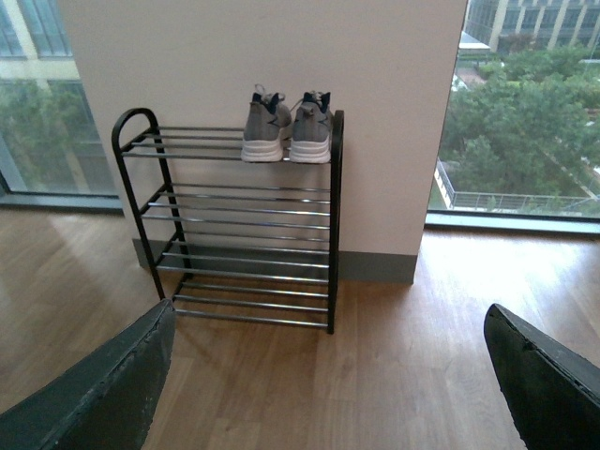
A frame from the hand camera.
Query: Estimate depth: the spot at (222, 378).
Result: That's 907mm.
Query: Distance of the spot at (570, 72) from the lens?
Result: Roughly 1038mm.
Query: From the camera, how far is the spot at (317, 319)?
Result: Approximately 1064mm.
